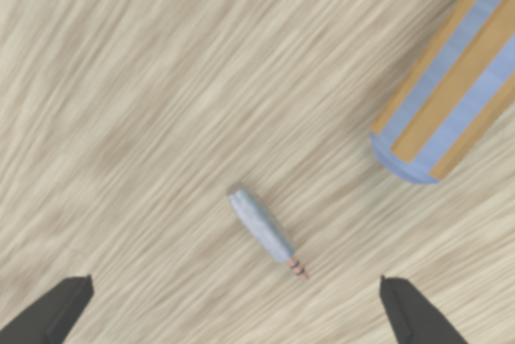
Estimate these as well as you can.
<question>How far forward until the jaws are level with the plug at pixel (265,227)?
[1] 1 cm
[2] 6 cm
[3] 3 cm
[4] 2 cm</question>
<answer>1</answer>
<question>What planar nudge makes the fingers point straight at the screwdriver at pixel (489,50)?
[1] 5 cm to the left / 6 cm up
[2] 5 cm to the left / 6 cm down
[3] 5 cm to the right / 6 cm down
[4] 5 cm to the right / 6 cm up</question>
<answer>4</answer>
<question>Is pixel (148,53) located at the right of the gripper, in this picture?
[1] Yes
[2] No</question>
<answer>2</answer>
<question>left or right for pixel (90,127)
[1] left
[2] right</question>
<answer>1</answer>
<question>Can you tell me how I should move the hand, sideways, vertically and forward or back, to get to pixel (370,303)?
[1] 5 cm to the left / 3 cm down / 3 cm forward
[2] 5 cm to the right / 3 cm down / 3 cm forward
[3] 5 cm to the left / 3 cm up / 3 cm forward
[4] 5 cm to the right / 3 cm up / 3 cm forward</question>
<answer>2</answer>
<question>Please estimate how far pixel (90,127) lies ahead of the gripper tips along its pointing axis. [cm] Roughly is fine.</question>
<answer>1 cm</answer>
<question>In the gripper's frame of reference, is pixel (148,53) up or down from the jaws' axis, and how much?
[1] 6 cm down
[2] 6 cm up</question>
<answer>2</answer>
<question>what is distance of the screwdriver at pixel (489,50) to the camera
[1] 9 cm
[2] 4 cm</question>
<answer>1</answer>
